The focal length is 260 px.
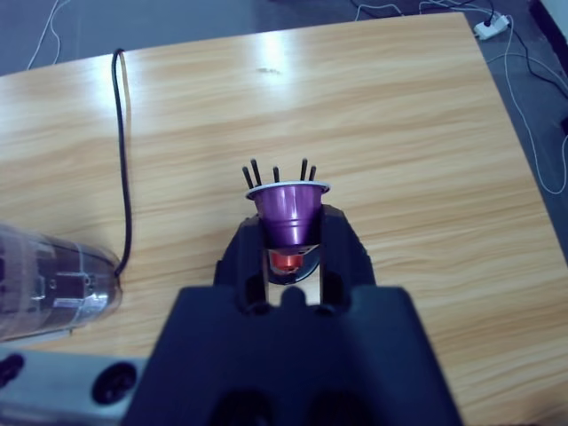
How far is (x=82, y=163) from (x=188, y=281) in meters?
0.234

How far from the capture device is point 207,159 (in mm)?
386

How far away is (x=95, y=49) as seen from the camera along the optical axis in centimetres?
129.9

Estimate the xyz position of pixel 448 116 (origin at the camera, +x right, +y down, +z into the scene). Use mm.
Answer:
(252, -174, 421)

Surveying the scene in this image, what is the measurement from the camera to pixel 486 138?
0.415m

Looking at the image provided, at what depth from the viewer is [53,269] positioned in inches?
9.33

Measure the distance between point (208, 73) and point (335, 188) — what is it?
0.898ft

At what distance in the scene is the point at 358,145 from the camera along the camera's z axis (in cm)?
40.2

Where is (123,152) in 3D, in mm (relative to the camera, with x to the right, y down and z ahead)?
(-241, -105, 378)

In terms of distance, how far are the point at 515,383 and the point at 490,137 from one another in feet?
1.174

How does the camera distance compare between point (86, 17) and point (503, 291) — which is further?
point (86, 17)

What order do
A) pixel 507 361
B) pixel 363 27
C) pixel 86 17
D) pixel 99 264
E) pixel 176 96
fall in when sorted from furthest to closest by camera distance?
pixel 86 17, pixel 363 27, pixel 176 96, pixel 507 361, pixel 99 264

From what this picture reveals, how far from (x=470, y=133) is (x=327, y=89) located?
23.7 cm

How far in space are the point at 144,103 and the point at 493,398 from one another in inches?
25.05

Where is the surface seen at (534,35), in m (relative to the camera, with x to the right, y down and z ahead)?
(1.383, -1.083, 1.417)

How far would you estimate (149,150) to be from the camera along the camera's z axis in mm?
385

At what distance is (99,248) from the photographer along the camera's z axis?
34.3cm

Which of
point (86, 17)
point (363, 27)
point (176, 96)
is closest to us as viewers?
point (176, 96)

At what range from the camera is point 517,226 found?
0.383 metres

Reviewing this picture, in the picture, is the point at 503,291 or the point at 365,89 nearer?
the point at 503,291

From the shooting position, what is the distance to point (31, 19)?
4.369 ft

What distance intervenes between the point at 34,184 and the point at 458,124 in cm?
64.2

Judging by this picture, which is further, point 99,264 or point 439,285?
point 439,285
